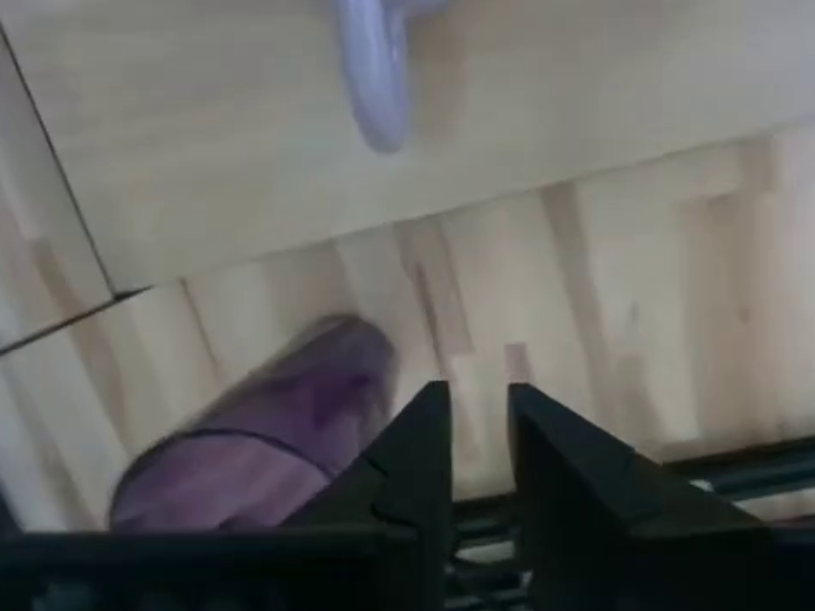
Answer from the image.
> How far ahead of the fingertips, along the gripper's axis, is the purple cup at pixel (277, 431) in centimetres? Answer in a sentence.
To be level with the purple cup at pixel (277, 431), the gripper must still advance 5.6 centimeters.
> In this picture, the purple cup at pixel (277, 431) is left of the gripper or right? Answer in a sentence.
From the hand's current position, the purple cup at pixel (277, 431) is to the left.
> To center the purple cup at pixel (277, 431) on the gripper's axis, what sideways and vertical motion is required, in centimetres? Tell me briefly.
The gripper should go 6.0 centimeters left and 4.1 centimeters down.
